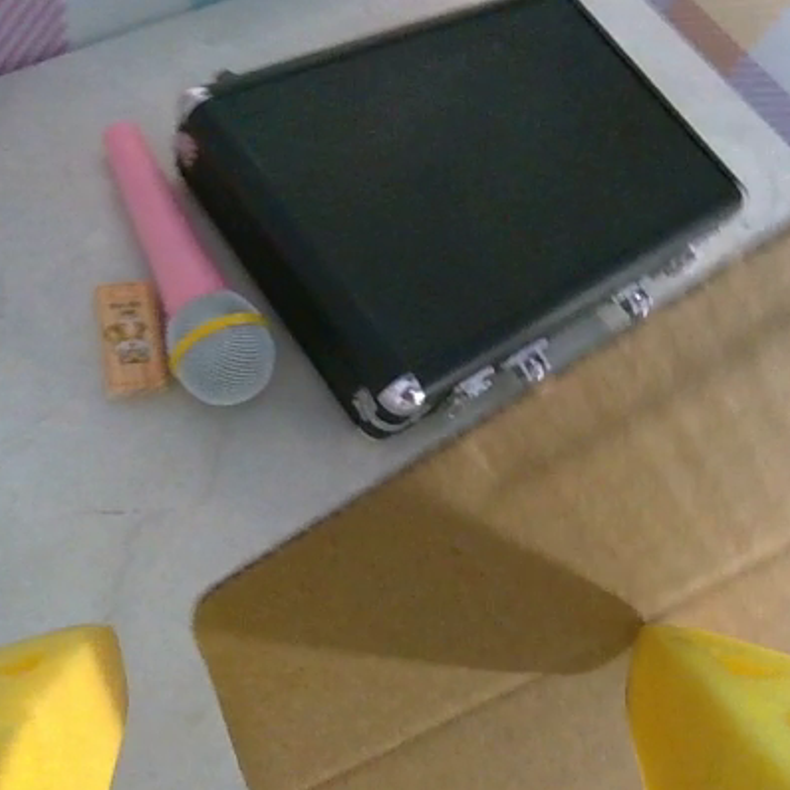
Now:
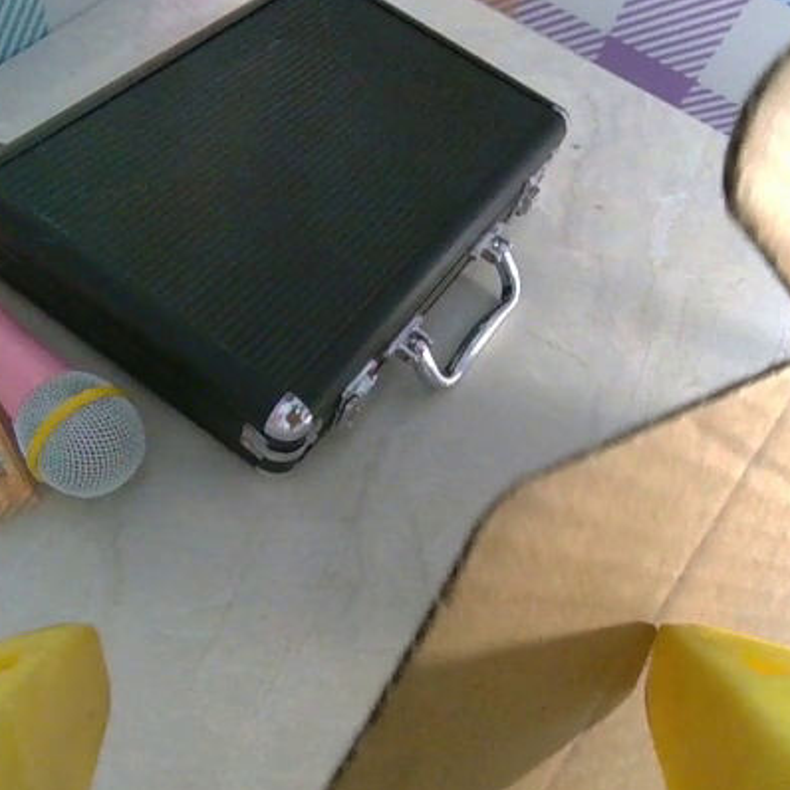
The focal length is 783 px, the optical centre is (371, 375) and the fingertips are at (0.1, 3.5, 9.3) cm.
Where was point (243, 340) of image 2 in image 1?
[384, 314]
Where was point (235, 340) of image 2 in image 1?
[378, 311]
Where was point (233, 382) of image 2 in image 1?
[364, 347]
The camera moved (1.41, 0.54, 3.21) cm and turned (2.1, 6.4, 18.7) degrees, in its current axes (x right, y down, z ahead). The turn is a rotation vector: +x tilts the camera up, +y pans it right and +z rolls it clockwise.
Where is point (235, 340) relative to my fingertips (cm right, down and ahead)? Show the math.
Same point in image 1: (378, 311)
Lens distortion: small
Corrected for the turn = (378, 311) rotated by (-2.1, -6.4, -18.7) degrees = (275, 354)
Shift in x = 275 - 235 = 40 px
Pixels from centre = 275 - 371 = -96 px
Depth = (focal length × move right - pixels from centre × move ahead) / shift = (783 × 1.41 - (-96) × 3.21) / 40 = (1104.03 - (-308.16)) / 40 = 1412.19 / 40 = 35.3 cm
Right of the camera = (x - centre x) × depth / focal length = (235 - 371) × 35.3 / 783 = -6.1 cm
Down from the camera = (y - centre y) × depth / focal length = (340 - 375) × 35.3 / 783 = -1.6 cm
From the fingertips = (right, down, depth) - fingertips = (-6.1, -1.6, 35.3) - (0.1, 3.5, 9.3) = (-6.2, -5.1, 26.0) cm
Is that point where the fingertips would close? no
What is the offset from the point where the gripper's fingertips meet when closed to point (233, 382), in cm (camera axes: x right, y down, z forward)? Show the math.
Same point in image 1: (364, 347)
Lens distortion: small
Corrected for the turn = (364, 347) rotated by (-2.1, -6.4, -18.7) degrees = (274, 393)
Shift in x = 274 - 233 = 41 px
Pixels from centre = 274 - 371 = -97 px
Depth = (focal length × move right - pixels from centre × move ahead) / shift = (783 × 1.41 - (-97) × 3.21) / 41 = (1104.03 - (-311.37)) / 41 = 1415.4 / 41 = 34.5 cm
Right of the camera = (x - centre x) × depth / focal length = (233 - 371) × 34.5 / 783 = -6.1 cm
Down from the camera = (y - centre y) × depth / focal length = (382 - 375) × 34.5 / 783 = 0.3 cm
From the fingertips = (right, down, depth) - fingertips = (-6.1, 0.3, 34.5) - (0.1, 3.5, 9.3) = (-6.2, -3.2, 25.2) cm
Is that point where the fingertips would close? no
